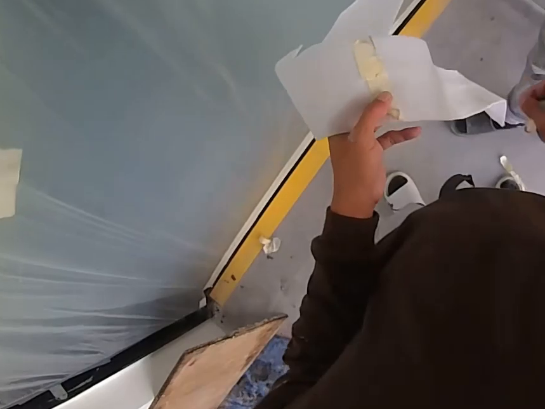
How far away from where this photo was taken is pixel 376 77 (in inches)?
15.22

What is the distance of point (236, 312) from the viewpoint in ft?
5.59

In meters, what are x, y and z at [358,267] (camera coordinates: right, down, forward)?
(0.094, 0.071, 0.425)

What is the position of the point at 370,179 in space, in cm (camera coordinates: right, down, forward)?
(10.1, -2.6, 39.3)

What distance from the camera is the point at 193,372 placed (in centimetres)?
116.7

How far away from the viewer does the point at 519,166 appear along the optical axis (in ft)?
3.66

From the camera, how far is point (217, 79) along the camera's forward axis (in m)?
0.74

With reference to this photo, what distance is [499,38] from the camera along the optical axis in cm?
109.9

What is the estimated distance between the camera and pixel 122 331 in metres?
1.14

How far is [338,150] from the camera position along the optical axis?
39.9 cm

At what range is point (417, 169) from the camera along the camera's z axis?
1252 mm

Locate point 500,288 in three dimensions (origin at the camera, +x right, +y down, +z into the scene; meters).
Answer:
(0.160, 0.066, 0.244)
